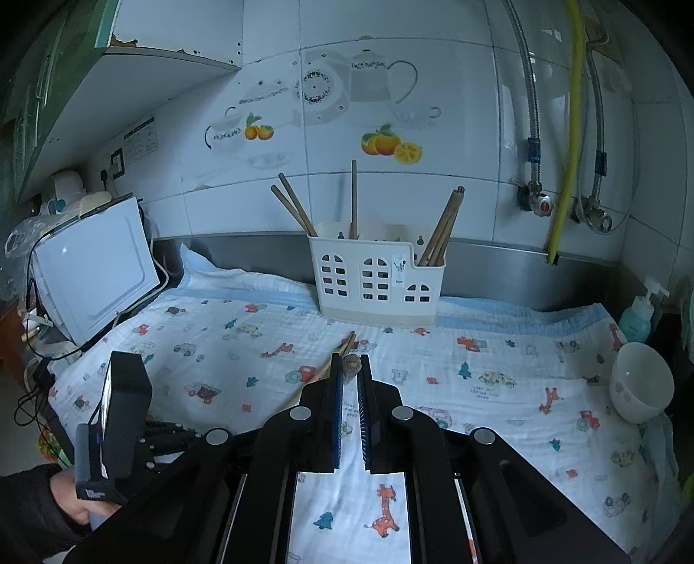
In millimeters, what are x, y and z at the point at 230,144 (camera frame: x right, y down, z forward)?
(-231, -301, 436)

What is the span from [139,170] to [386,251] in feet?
2.300

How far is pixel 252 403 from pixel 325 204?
1.143 feet

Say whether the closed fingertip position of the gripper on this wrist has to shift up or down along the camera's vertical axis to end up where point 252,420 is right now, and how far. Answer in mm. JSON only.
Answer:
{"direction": "down", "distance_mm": 107}

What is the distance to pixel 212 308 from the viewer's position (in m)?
0.480

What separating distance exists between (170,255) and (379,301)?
57.8cm

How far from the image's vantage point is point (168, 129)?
436 mm

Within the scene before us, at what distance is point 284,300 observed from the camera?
0.489 meters

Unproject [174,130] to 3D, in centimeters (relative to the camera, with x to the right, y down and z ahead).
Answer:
(-39.9, -38.2, 43.6)

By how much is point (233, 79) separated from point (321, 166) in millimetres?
275

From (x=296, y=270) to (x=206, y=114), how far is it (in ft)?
1.306

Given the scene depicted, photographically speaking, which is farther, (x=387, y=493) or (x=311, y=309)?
(x=311, y=309)

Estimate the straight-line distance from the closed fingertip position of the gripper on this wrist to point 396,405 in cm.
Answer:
4.5

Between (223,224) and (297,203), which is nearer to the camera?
(297,203)

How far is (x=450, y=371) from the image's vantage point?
31.8 centimetres

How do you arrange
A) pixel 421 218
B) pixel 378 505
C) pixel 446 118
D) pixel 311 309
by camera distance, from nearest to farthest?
pixel 378 505, pixel 446 118, pixel 421 218, pixel 311 309

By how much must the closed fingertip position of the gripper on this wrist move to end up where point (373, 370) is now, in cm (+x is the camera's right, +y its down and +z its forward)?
(3.4, 6.0, 20.3)

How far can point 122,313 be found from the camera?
1.527ft

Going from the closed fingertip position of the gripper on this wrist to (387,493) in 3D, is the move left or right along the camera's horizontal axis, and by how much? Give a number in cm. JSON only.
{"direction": "right", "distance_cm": 3.7}

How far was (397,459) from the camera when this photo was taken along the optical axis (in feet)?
0.217

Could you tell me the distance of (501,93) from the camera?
28.1 cm

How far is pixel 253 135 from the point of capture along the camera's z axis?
0.419m

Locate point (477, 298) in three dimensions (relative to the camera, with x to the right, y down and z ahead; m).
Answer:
(0.237, 0.006, 0.443)

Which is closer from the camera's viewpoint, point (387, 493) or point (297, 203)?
point (387, 493)

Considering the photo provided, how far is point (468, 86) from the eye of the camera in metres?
0.294

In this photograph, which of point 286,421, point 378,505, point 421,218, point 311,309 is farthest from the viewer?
point 311,309

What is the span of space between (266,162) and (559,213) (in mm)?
540
